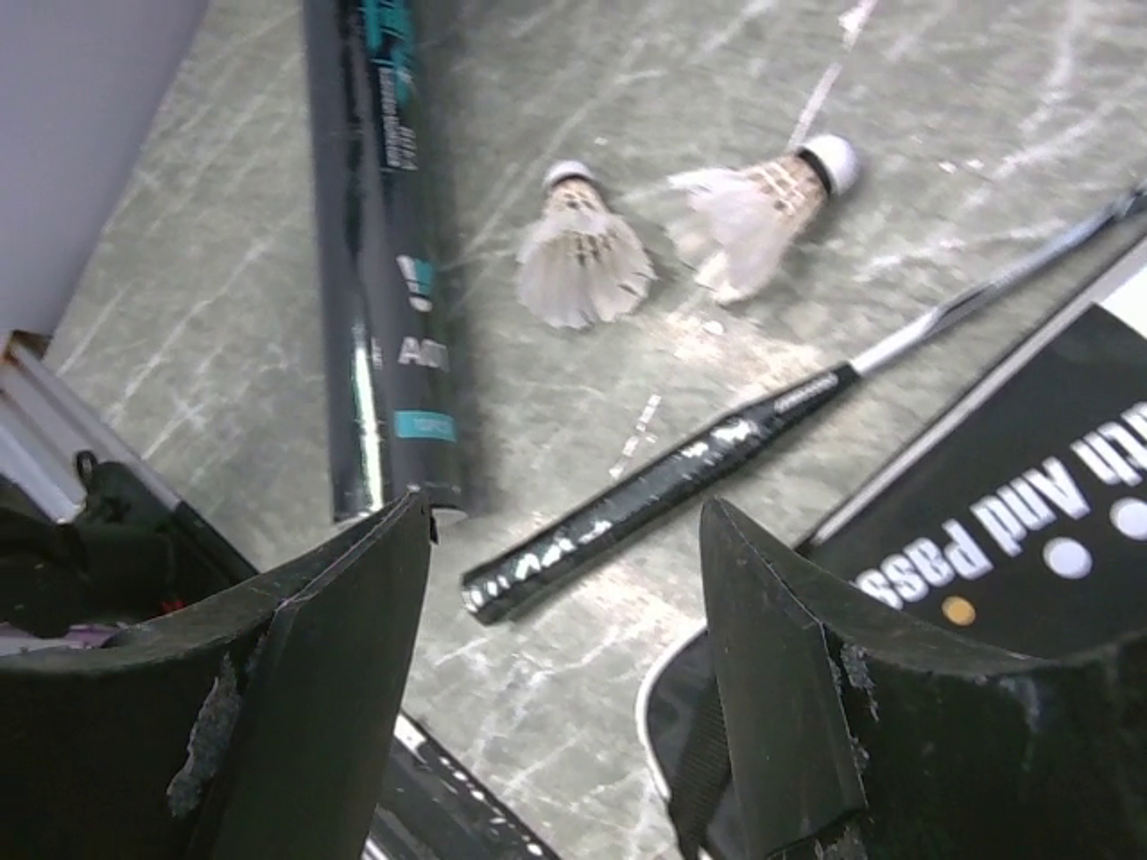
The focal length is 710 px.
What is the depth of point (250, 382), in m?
0.469
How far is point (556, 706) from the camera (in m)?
0.341
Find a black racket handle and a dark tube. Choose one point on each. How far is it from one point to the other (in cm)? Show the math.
Black racket handle: pixel (499, 590), depth ≈ 33.5 cm
Dark tube: pixel (391, 443), depth ≈ 33.6 cm
Gap across the image ≈ 8.7 cm
Depth gap = 33.6 - 33.5 = 0.1 cm
Distance = √(gap across the image² + depth gap²) = √(8.7² + 0.1²) = 8.7 cm
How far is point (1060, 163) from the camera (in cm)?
28.6
